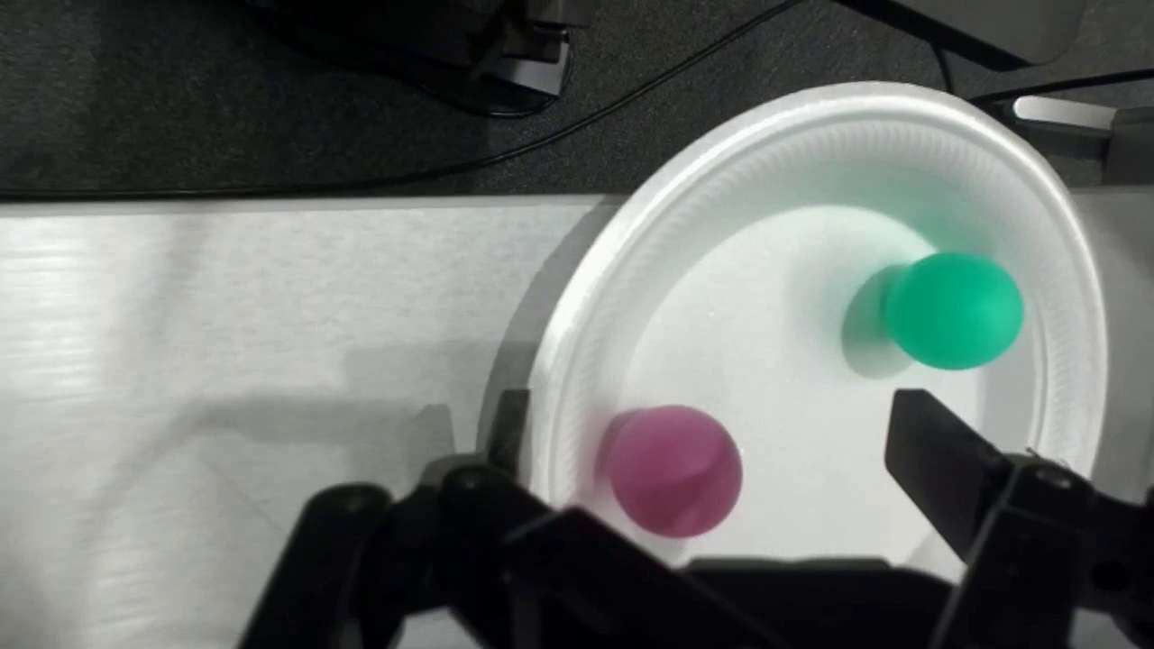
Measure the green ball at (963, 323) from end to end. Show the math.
Actual span ~ 3.9 cm
Opposite edges: (917, 262), (991, 360)
Span in pixels = sqrt((991 - 917)**2 + (360 - 262)**2) = 123 px
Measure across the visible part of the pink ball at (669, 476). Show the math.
Actual span ~ 3.9 cm
Opposite edges: (669, 406), (669, 538)
Span in pixels = 538 - 406 = 132 px
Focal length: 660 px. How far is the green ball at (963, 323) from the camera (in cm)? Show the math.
Distance = focal length * actual span / span in pixels = 660 * 3.9 / 123 = 20.9 cm
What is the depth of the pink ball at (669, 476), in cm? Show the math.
Distance = focal length * actual span / span in pixels = 660 * 3.9 / 132 = 19.5 cm
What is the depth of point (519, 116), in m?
0.964
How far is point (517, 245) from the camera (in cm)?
19.9
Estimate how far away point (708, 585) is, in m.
0.090
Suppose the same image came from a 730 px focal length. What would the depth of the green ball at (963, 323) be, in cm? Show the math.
Distance = focal length * actual span / span in pixels = 730 * 3.9 / 123 = 23.1 cm
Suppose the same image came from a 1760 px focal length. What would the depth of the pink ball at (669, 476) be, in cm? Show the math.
Distance = focal length * actual span / span in pixels = 1760 * 3.9 / 132 = 52.0 cm
